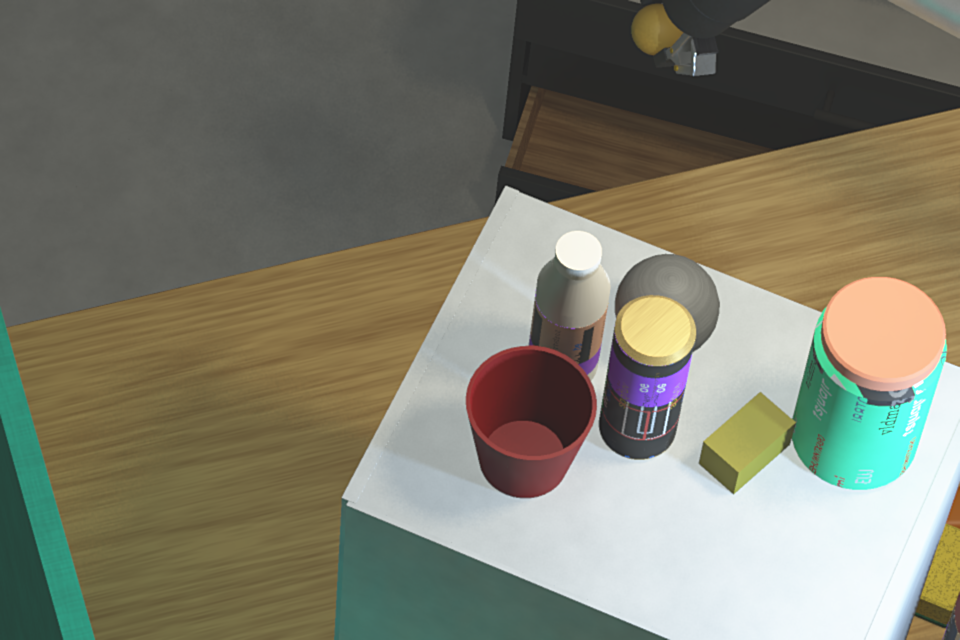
Depth comparison of the block at (x=746, y=443) and point (x=293, y=596): the farther is point (x=293, y=596).
The estimated depth of the jar at (x=869, y=383) from the camera is 2.5 metres.
Looking at point (x=639, y=38) and the bottle at (x=572, y=301), what sits nearer the lens is the bottle at (x=572, y=301).
Seen from the camera, the can at (x=646, y=377) lies at a depth of 2.5 metres.
Between point (x=225, y=573) and point (x=502, y=604), the one that lies farther from the camera is point (x=225, y=573).
In camera coordinates, point (x=953, y=350) has a depth of 3.1 metres.
